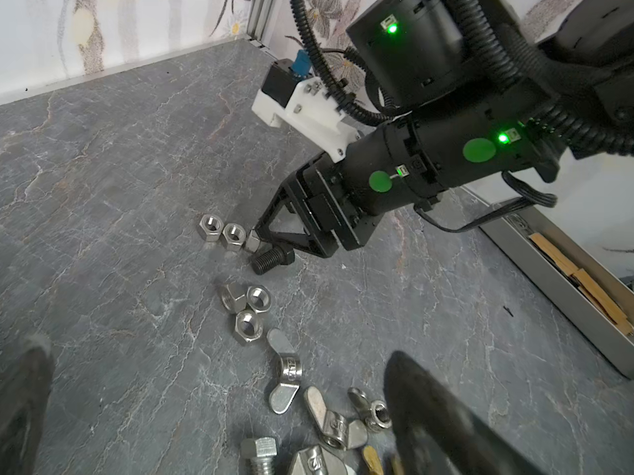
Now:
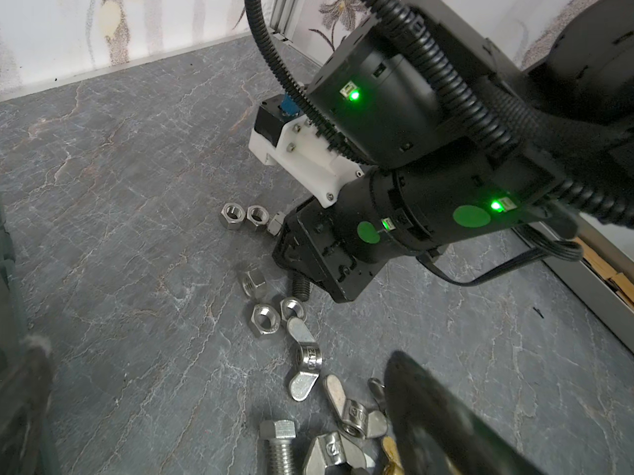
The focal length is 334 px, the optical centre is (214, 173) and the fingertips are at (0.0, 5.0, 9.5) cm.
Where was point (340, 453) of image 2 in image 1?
[322, 467]
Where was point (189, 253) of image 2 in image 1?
[167, 267]
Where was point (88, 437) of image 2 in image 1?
[61, 469]
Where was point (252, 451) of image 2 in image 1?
[234, 471]
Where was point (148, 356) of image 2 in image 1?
[125, 379]
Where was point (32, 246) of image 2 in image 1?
[0, 268]
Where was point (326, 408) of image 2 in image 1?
[307, 420]
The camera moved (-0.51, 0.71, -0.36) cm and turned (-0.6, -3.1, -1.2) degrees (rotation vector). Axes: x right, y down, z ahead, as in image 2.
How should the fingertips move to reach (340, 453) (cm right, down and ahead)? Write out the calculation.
In image 1: (322, 467)
Lens distortion: small
With the camera's turn undone = (322, 467) rotated by (0.6, 3.1, 1.2) degrees = (335, 469)
Shift in y = 469 − 453 = 16 px
Pixels from centre = 469 − 173 = 296 px
Depth = (focal length × move down − pixels from centre × move ahead) ÷ shift = (334 × 0.71 − 296 × (-0.36)) ÷ 16 = (237.14 − (-106.56)) ÷ 16 = 343.7 ÷ 16 = 21.5 cm
Right of the camera ≈ 8.1 cm
Down from the camera ≈ 17.0 cm
From the fingertips = (right, down, depth) − fingertips = (8.1, 17.0, 21.5) − (0.0, 5.0, 9.5) = (8.1, 12.0, 12.0) cm
Between the fingers? no
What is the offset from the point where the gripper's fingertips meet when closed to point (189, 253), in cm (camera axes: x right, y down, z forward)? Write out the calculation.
In image 1: (167, 267)
Lens distortion: small
With the camera's turn undone = (167, 267) rotated by (0.6, 3.1, 1.2) degrees = (184, 262)
Shift in y = 262 − 253 = 9 px, too small to triangulate
Estimated depth ≈ 31.0 cm
Right of the camera ≈ -2.3 cm
Down from the camera ≈ 7.0 cm
From the fingertips = (right, down, depth) − fingertips = (-2.3, 7.0, 31.0) − (0.0, 5.0, 9.5) = (-2.3, 2.0, 21.5) cm
Between the fingers? no
